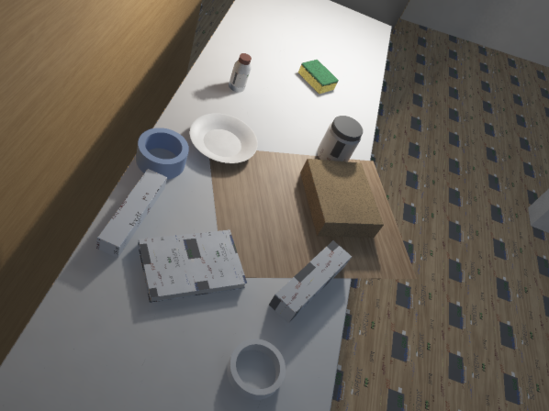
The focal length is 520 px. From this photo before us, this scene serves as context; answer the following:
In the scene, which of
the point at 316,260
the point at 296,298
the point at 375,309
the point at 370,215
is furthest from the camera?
the point at 375,309

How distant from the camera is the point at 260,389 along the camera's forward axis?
0.831 meters

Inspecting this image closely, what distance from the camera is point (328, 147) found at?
47.58 inches

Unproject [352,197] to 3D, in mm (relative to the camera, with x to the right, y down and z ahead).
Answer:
(170, -17, 1129)

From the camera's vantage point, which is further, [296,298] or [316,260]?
[316,260]

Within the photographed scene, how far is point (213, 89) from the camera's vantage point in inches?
51.05

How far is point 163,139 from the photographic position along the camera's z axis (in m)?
1.103

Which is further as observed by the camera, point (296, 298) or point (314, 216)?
point (314, 216)

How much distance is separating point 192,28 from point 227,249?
4.013 feet

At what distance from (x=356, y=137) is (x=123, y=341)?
2.185 feet

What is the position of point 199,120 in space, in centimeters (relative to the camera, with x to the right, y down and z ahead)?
(-17.2, -19.5, 118.2)

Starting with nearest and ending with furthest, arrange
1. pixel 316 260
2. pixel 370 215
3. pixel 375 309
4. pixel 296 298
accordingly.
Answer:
pixel 296 298 → pixel 316 260 → pixel 370 215 → pixel 375 309

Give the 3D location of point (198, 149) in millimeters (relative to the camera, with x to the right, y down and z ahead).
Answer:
(-165, -121, 1121)

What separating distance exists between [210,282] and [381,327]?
1.265 m

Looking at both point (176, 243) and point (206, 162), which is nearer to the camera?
point (176, 243)

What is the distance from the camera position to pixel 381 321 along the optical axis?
2.042m

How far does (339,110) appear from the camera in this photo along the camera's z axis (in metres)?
1.397

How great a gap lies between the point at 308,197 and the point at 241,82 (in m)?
0.364

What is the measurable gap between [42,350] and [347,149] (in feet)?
2.460

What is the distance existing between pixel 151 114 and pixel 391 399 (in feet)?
4.342

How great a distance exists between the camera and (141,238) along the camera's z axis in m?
0.944

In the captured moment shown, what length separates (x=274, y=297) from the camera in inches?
36.77

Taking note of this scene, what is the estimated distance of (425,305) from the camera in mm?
2156
